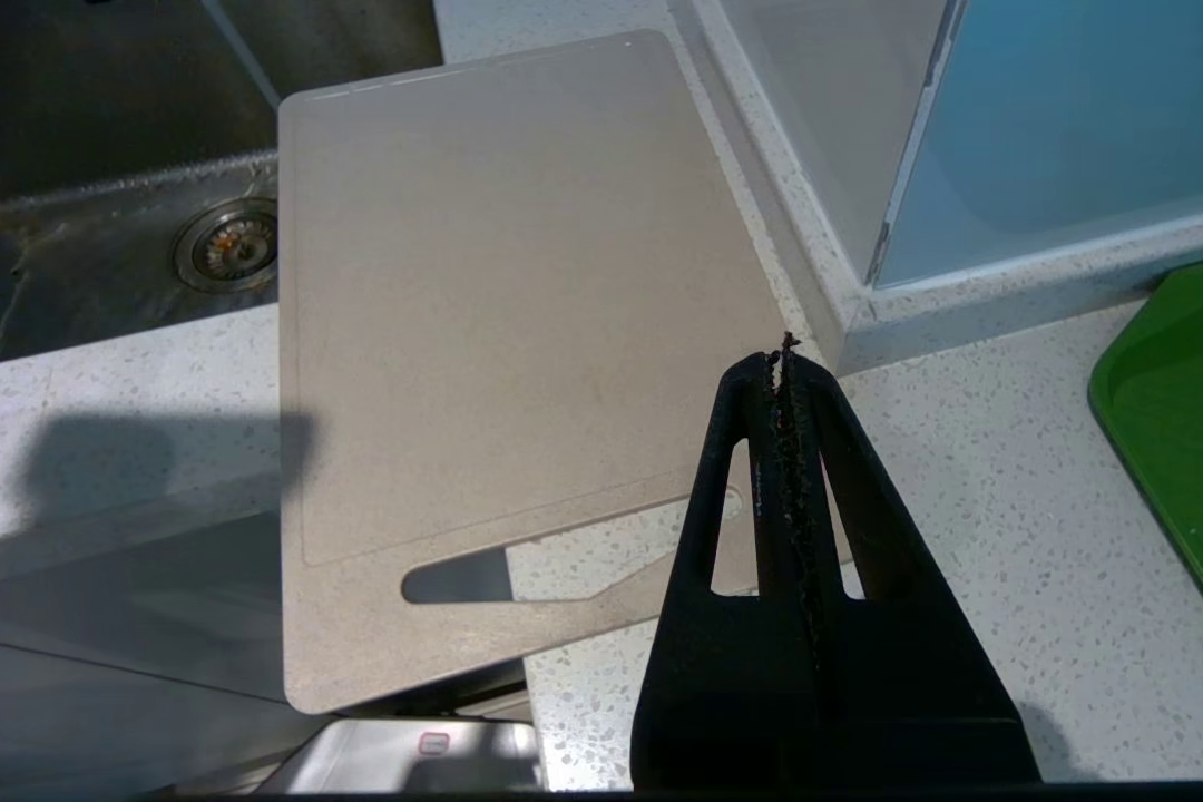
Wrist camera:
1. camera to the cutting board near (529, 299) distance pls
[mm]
373 mm
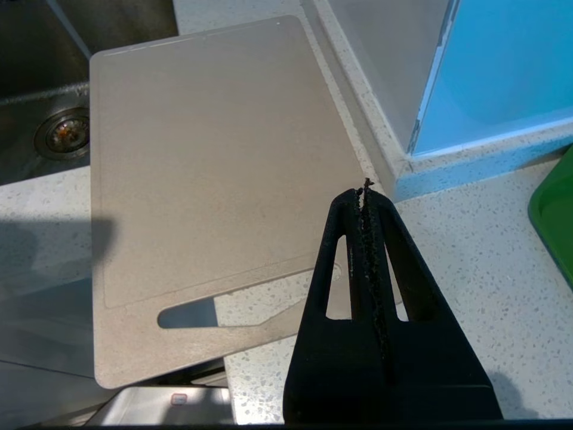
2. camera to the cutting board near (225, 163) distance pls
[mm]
369 mm
